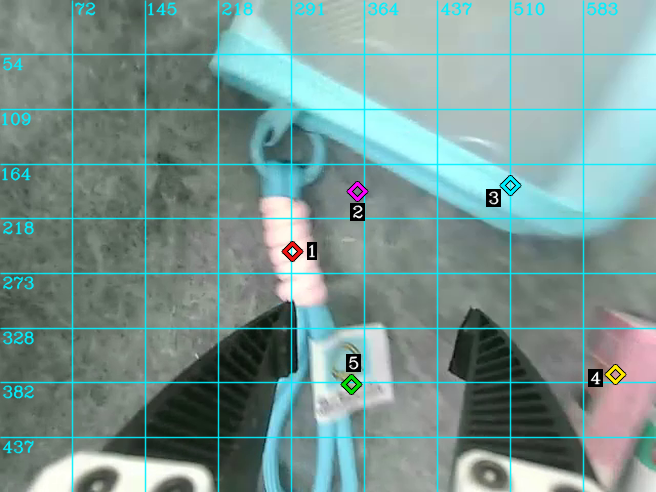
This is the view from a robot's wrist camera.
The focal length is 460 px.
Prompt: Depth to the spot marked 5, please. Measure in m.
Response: Roughly 0.16 metres from the viewpoint.

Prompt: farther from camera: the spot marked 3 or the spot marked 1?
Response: The spot marked 1 is farther.

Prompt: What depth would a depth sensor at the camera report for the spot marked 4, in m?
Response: That's 0.16 metres.

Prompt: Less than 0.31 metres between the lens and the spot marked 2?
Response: yes

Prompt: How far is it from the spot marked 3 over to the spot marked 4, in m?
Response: Roughly 0.08 metres.

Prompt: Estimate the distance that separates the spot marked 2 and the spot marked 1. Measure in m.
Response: 0.03 metres

